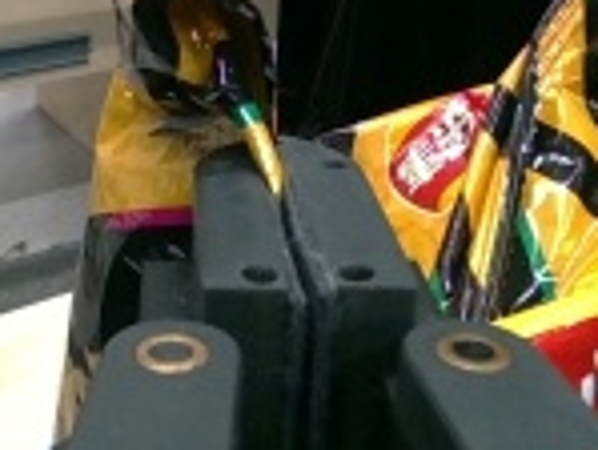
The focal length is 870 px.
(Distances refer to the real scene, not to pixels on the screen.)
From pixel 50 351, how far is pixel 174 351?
50.4 cm

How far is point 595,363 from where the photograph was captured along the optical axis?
10.1 cm

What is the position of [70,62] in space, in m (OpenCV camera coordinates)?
(-0.436, -0.308, 1.594)

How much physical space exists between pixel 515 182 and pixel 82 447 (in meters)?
0.092

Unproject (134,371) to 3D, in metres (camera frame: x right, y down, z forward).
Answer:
(-0.013, 0.012, 0.069)

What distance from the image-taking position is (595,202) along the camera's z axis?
0.428 ft

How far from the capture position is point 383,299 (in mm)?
82

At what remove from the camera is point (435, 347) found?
0.075 meters

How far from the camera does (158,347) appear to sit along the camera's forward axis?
2.89 inches

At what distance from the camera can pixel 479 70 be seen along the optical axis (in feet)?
5.342

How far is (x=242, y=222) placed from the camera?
93 mm

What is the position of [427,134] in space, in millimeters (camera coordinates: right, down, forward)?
(22, -16, 160)

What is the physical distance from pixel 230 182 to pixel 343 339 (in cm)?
3.0

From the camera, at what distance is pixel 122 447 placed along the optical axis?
0.060 metres

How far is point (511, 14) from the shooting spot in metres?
1.552
